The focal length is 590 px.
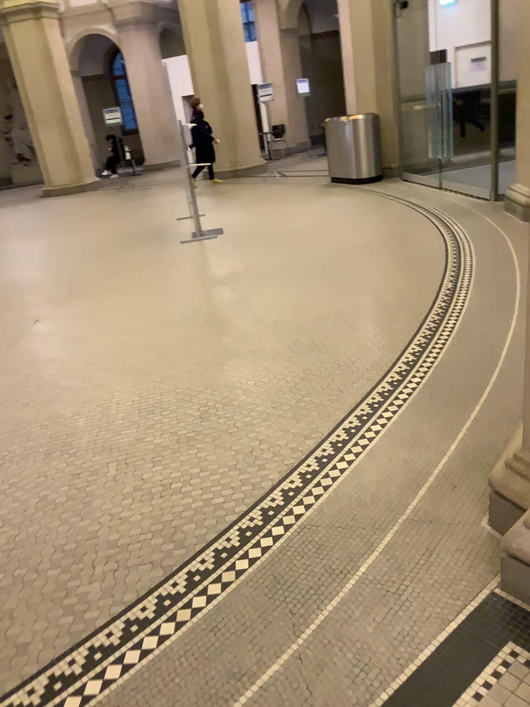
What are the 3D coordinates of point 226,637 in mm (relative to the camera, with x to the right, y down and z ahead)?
(-106, 825, 1655)

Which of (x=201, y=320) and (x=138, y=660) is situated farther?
(x=201, y=320)

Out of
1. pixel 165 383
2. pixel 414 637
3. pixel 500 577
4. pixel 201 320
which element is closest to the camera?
pixel 414 637

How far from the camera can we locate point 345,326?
3793mm

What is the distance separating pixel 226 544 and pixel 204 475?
0.46 metres

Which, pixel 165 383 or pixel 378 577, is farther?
pixel 165 383

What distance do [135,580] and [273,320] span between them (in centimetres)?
241

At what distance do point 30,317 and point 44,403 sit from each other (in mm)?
1849

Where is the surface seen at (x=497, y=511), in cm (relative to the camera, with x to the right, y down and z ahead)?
(76, 54, 191)

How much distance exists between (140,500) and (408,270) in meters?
3.13

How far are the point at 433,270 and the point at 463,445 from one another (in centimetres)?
251

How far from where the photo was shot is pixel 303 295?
4.47 meters

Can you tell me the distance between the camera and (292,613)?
1.70 metres

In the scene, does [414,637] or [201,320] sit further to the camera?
[201,320]

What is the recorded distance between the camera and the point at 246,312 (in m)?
4.31

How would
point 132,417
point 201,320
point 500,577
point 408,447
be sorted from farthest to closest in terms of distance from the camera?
point 201,320, point 132,417, point 408,447, point 500,577

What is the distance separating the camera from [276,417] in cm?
281

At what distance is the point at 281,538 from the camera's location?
2016mm

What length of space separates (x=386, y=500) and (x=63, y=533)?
120 centimetres

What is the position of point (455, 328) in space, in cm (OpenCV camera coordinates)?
(115, -10, 352)

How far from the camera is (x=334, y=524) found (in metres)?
2.04

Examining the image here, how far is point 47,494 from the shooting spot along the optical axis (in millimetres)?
2453

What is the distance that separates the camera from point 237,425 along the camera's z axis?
2.78 metres
